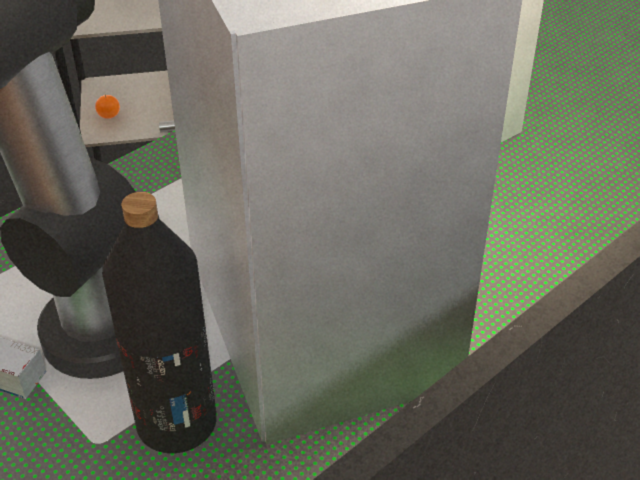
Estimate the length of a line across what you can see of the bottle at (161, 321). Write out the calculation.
Physical span ≈ 8.4 cm
Edge pixels: (115, 331), (203, 313)
Apparent span = √((203 − 115)² + (331 − 313)²) = 90 px
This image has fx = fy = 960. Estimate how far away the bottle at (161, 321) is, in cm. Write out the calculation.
Depth = focal length × physical span / apparent span = 960 × 8.4 / 90 = 89.6 cm
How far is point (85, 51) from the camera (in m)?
3.324
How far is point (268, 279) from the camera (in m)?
0.866
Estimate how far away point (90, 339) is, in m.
1.088
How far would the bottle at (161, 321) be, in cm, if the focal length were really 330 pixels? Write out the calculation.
Depth = focal length × physical span / apparent span = 330 × 8.4 / 90 = 30.8 cm
